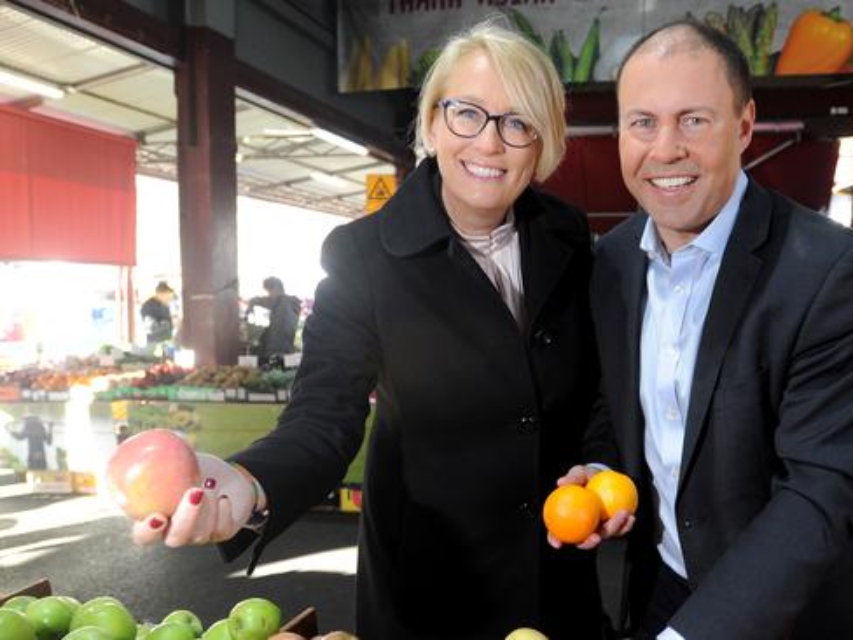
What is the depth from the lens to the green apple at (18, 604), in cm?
133.1
